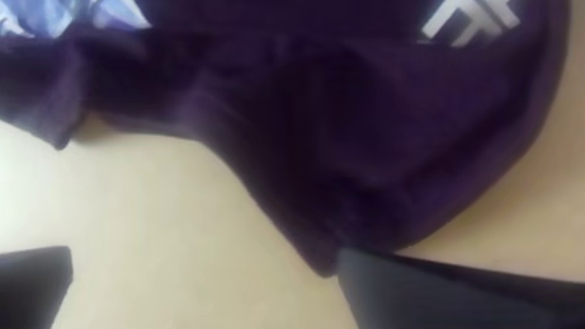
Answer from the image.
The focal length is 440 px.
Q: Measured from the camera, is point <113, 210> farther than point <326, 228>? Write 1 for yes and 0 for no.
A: 1
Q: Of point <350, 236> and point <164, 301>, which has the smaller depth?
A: Point <350, 236>
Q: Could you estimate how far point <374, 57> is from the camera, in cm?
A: 15.7 cm
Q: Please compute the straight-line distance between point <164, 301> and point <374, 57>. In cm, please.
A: 15.1 cm
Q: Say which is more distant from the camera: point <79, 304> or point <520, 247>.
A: Point <79, 304>
